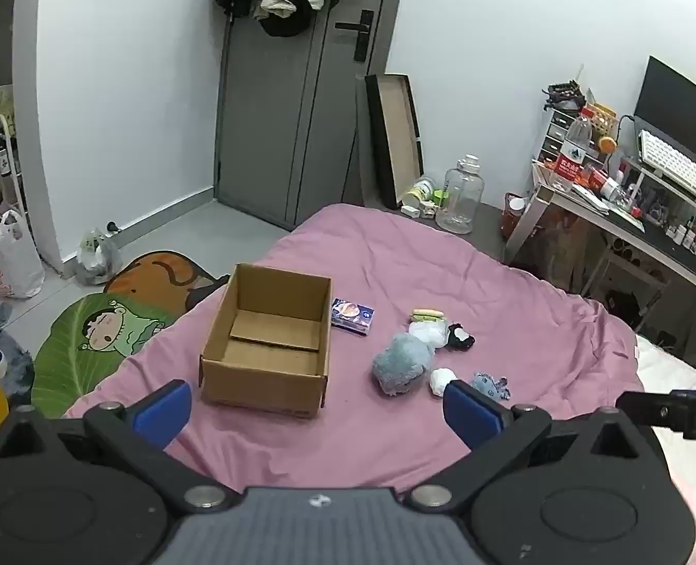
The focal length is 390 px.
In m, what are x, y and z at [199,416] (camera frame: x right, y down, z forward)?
(-0.192, 0.175, 0.457)

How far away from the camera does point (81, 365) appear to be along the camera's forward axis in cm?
93.9

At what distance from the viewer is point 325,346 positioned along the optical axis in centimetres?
49.5

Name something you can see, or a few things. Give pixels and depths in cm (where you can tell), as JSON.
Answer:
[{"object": "little blue knitted toy", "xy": [490, 386]}, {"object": "black-and-white plush", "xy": [459, 336], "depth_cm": 65.3}, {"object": "pink sheet", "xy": [427, 267], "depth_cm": 85.2}, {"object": "open cardboard box", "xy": [266, 350], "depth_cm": 57.6}, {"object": "small blue packet", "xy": [352, 316], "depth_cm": 65.2}, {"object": "blue-grey plush ball", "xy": [401, 362], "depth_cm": 52.7}]

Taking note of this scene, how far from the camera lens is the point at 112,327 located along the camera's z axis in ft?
3.580

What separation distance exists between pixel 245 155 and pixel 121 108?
68.2 cm

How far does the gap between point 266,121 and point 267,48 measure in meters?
0.343

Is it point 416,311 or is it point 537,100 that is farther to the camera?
point 537,100

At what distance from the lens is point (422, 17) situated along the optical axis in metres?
1.131

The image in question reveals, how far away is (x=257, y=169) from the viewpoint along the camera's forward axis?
5.756ft

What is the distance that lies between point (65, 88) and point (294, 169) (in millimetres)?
1039

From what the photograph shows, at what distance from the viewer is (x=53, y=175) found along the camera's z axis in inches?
39.82

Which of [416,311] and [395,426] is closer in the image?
[395,426]

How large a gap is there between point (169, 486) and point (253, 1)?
1545mm

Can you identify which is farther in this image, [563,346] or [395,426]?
[563,346]

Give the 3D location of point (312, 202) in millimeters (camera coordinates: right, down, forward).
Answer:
(-159, -361, 1716)

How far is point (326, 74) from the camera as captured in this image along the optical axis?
54.77 inches

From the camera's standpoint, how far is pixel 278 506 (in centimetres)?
5.5
